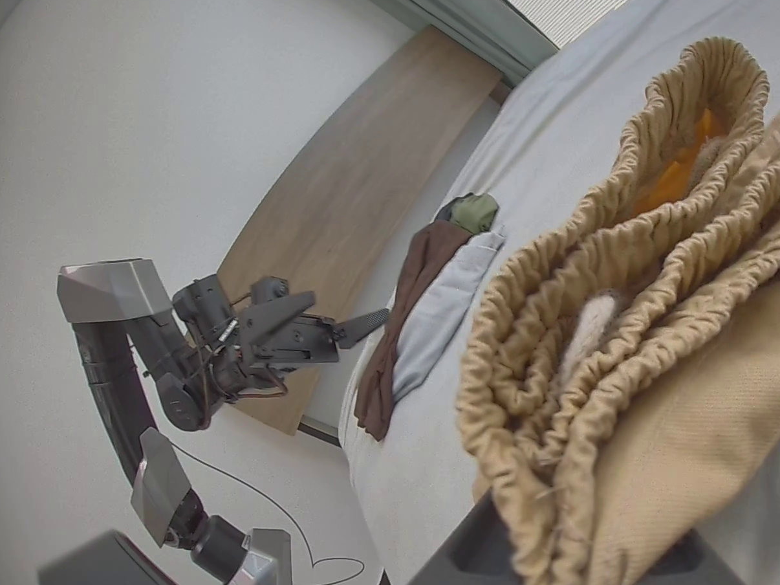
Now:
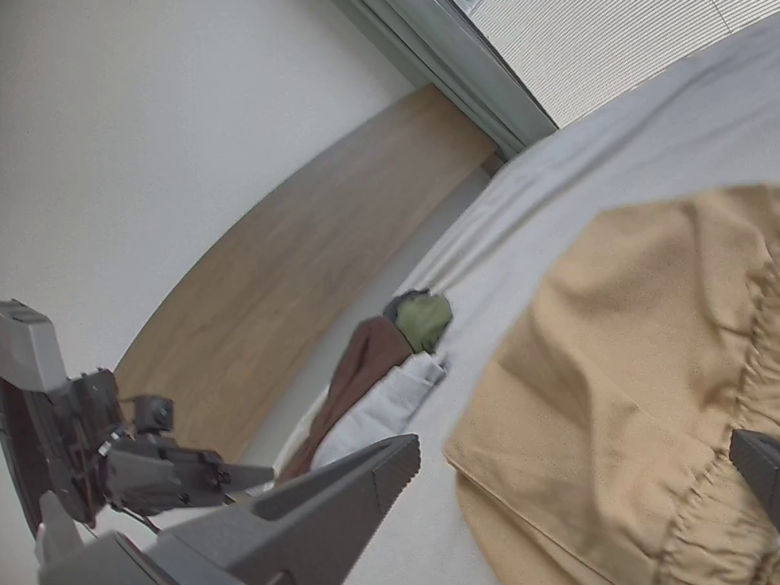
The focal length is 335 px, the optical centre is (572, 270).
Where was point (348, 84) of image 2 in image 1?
[352, 39]
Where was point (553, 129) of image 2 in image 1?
[554, 50]
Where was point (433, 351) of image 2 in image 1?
[489, 229]
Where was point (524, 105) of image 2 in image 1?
[523, 31]
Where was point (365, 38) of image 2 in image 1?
out of view
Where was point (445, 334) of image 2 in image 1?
[496, 218]
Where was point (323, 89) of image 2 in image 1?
[329, 48]
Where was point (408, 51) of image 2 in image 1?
out of view
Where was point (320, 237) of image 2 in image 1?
[356, 179]
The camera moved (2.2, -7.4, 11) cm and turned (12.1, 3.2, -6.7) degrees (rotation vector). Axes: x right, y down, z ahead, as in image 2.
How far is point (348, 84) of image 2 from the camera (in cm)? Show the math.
Match in image 1: (352, 39)
Lens distortion: too large to triangulate
Depth ≈ 100.2 cm
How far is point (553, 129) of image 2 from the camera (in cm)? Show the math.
Match in image 1: (554, 50)
Lens distortion: too large to triangulate
Depth ≈ 122.8 cm
